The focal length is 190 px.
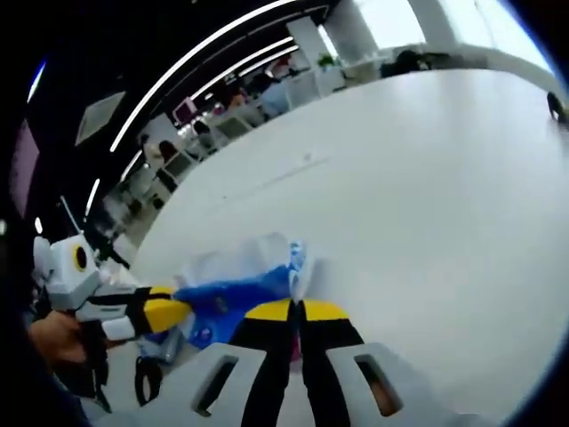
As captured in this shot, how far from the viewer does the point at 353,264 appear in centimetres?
16.1

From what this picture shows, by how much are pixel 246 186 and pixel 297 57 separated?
543.5 cm

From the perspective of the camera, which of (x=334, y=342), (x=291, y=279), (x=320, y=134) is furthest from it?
(x=320, y=134)

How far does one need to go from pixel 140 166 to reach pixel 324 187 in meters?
5.26

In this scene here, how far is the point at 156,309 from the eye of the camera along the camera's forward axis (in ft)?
0.40

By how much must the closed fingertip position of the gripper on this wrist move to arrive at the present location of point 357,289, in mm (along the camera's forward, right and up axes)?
(15, 43, -5)

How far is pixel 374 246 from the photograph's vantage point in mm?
162

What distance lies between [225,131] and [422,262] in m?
2.27

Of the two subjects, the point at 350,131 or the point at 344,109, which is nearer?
the point at 350,131

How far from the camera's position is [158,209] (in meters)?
3.76

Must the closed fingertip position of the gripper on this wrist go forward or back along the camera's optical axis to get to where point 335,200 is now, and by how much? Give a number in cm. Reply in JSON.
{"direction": "forward", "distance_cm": 10.2}

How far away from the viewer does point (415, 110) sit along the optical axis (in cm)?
30.0

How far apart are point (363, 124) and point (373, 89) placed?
357 mm

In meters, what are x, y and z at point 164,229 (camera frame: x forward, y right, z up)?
(0.512, -0.421, -0.039)

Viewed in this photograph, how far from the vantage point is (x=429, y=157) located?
0.648ft

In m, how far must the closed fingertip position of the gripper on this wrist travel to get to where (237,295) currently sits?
0.06

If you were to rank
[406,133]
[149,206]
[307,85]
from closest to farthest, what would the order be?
[406,133], [307,85], [149,206]

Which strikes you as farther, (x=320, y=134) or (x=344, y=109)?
(x=344, y=109)

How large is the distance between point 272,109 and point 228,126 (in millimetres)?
544

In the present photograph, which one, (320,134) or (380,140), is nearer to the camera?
(380,140)

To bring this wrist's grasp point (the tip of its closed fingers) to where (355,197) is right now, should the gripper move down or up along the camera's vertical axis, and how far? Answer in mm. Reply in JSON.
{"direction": "up", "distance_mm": 79}

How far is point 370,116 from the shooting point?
14.30 inches

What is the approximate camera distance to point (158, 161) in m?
2.52

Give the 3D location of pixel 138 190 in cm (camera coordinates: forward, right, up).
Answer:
(362.2, -398.2, 67.7)

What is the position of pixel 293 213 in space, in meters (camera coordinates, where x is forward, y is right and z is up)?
(0.250, 0.001, 0.004)

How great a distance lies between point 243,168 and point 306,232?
1.114 feet

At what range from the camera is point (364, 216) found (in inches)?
7.52
